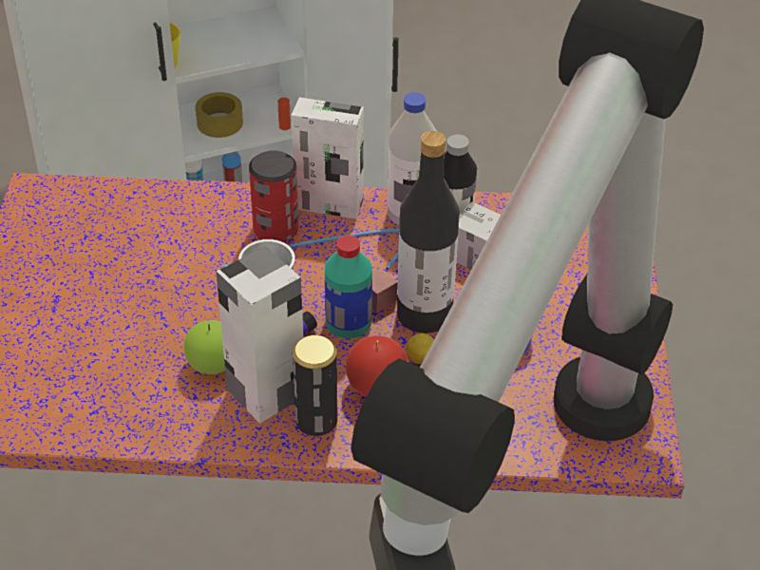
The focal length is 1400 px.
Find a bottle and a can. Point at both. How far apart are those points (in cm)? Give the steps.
Bottle: at (348, 290), depth ≈ 180.6 cm
Can: at (315, 385), depth ≈ 167.7 cm
Difference across the image ≈ 11.9 cm
Depth difference = 180.6 - 167.7 = 12.9 cm
Total distance = sqrt(difference across the image^2 + depth difference^2) = sqrt(11.9^2 + 12.9^2) = 17.6 cm
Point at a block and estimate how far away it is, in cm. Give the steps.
Pixel: (383, 290)
Opposite edges: (384, 272), (384, 307)
Size in the image = 307 - 272 = 35 px
Real size ≈ 4.8 cm
Distance = focal length * real size / size in the image = 1400 * 4.8 / 35 = 192.0 cm
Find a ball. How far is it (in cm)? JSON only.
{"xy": [419, 347], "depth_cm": 181.1}
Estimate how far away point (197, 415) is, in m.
1.771
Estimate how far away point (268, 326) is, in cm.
165.9
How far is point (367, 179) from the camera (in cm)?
299.8
